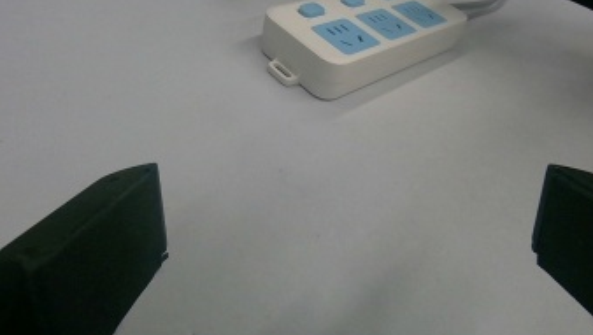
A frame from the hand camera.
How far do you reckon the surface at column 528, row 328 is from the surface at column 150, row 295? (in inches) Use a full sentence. The 3D distance between the surface at column 528, row 328 and the surface at column 150, row 295 comes to 6.2 in.
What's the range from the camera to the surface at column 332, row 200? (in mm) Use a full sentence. From the viewpoint of this photo, the surface at column 332, row 200 is 188 mm away.
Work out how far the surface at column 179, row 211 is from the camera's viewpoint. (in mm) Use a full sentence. Along the camera's viewing axis, the surface at column 179, row 211 is 170 mm out.
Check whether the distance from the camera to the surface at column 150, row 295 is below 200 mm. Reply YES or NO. YES
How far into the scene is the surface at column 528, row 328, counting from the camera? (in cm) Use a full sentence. The surface at column 528, row 328 is at a depth of 16.1 cm.
